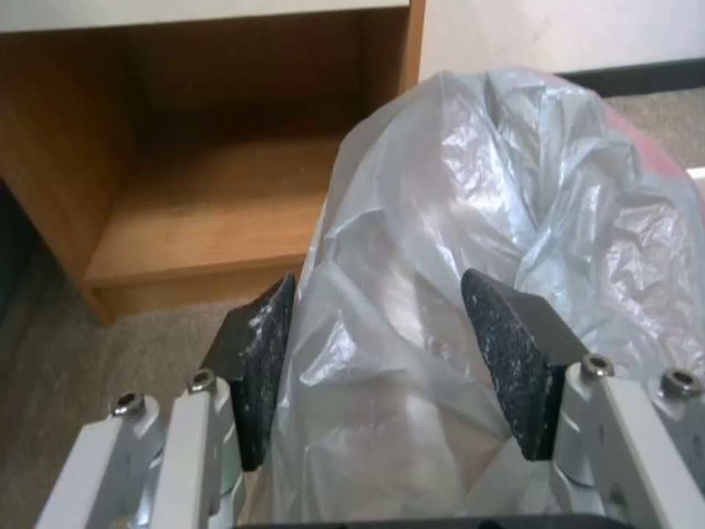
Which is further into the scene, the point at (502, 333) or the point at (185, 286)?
point at (185, 286)
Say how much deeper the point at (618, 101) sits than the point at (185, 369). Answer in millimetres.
266
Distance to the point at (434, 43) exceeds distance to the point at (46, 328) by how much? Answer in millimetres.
209
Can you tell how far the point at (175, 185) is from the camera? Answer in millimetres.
503
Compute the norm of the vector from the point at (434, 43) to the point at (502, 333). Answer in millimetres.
656
